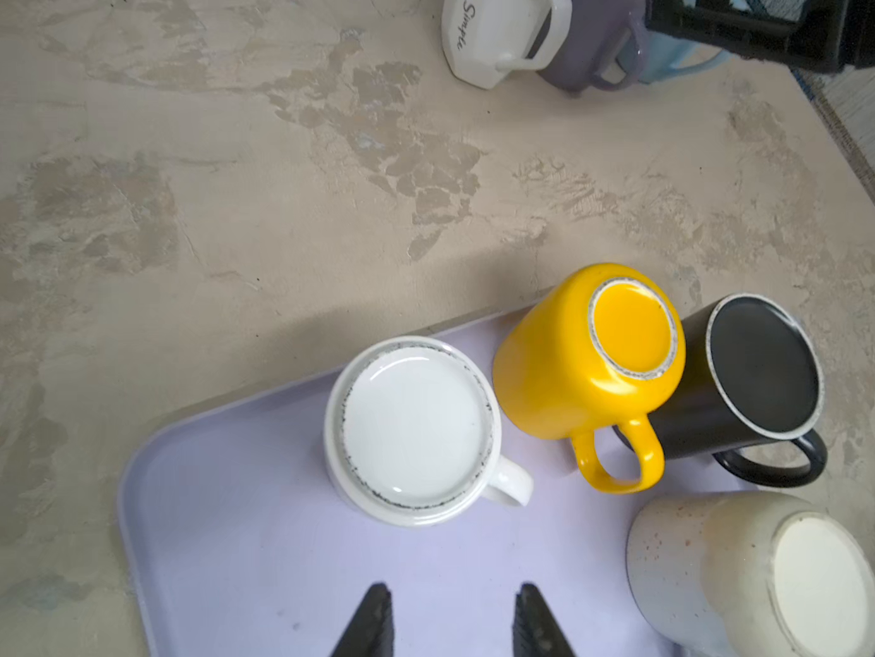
Q: Sharing only one half of the picture, right or left, which half would mostly leave out the yellow mug @ (585, 355)? Format: JSON
A: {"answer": "left"}
Q: Suppose someone at the camera is told the white mug @ (413, 430) is leftward of the speckled cream mug @ (748, 577). Were they told the truth? Format: JSON
A: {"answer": "yes"}
Q: If the black mug @ (762, 367) drifted to the left in the image, would it gain clearance from the yellow mug @ (585, 355)? Format: JSON
A: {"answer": "no"}
Q: Seen from the camera, would moving leftward make the gripper's sideways miss of the black mug @ (762, 367) worse? Format: JSON
A: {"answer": "yes"}
Q: If the lavender tray @ (242, 592) swapped spots with whatever lies at the centre of the frame, would the lavender tray @ (242, 592) head right or left? Format: JSON
A: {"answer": "right"}
Q: With a gradient filter shading the lower part of the frame, which of the speckled cream mug @ (748, 577) or the yellow mug @ (585, 355) receives heavier shading? Format: JSON
A: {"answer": "the speckled cream mug"}
